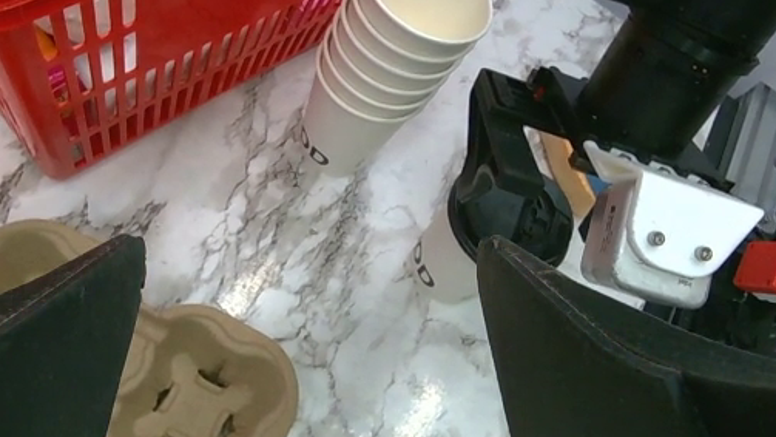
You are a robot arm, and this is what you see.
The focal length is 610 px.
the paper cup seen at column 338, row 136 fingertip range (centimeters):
31.2
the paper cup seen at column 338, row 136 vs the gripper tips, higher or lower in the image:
higher
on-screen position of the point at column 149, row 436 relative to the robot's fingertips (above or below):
below
